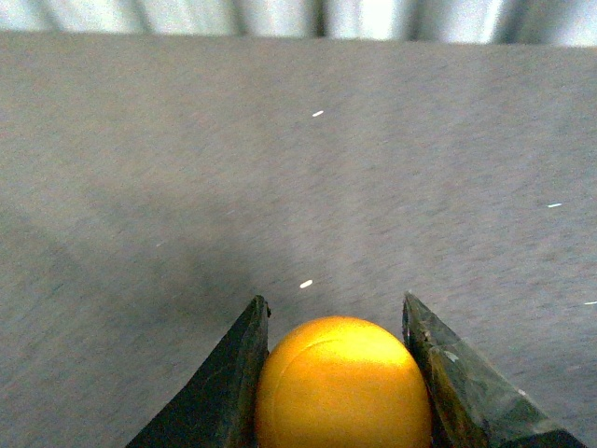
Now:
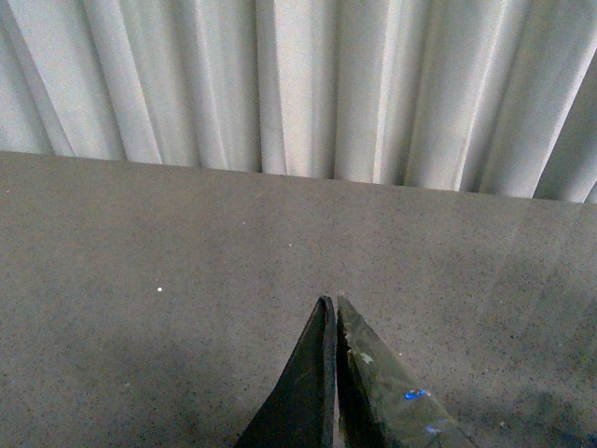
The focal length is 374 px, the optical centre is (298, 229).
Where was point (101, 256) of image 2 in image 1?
[149, 170]
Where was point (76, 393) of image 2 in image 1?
[162, 355]
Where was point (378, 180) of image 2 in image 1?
[488, 37]
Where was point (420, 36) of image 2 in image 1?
out of view
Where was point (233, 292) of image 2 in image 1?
[323, 214]
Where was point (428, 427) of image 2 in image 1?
on the gripper
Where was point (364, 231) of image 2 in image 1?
[479, 119]
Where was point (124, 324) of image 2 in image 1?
[197, 263]
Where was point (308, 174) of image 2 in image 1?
[388, 33]
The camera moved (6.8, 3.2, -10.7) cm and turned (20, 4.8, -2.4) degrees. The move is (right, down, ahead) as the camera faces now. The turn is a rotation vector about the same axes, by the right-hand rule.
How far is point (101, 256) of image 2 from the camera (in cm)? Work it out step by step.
Same point in image 1: (149, 170)
Lens distortion: small
With the camera's turn undone = (149, 170) rotated by (-20, -4.8, 2.4) degrees = (110, 295)
Parallax in y = 295 - 256 = 39 px
Pixels from centre = 295 - 229 = 66 px
Depth = (focal length * move down - pixels from centre * move ahead) / parallax = (374 * 3.2 - 66 * (-10.7)) / 39 = (1196.8 - (-706.2)) / 39 = 1903 / 39 = 48.8 cm
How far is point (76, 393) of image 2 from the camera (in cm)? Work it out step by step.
Same point in image 1: (162, 355)
Lens distortion: small
With the camera's turn undone = (162, 355) rotated by (-20, -4.8, 2.4) degrees = (81, 529)
Parallax in y = 529 - 393 = 136 px
Pixels from centre = 529 - 229 = 300 px
Depth = (focal length * move down - pixels from centre * move ahead) / parallax = (374 * 3.2 - 300 * (-10.7)) / 136 = (1196.8 - (-3210)) / 136 = 4406.8 / 136 = 32.4 cm
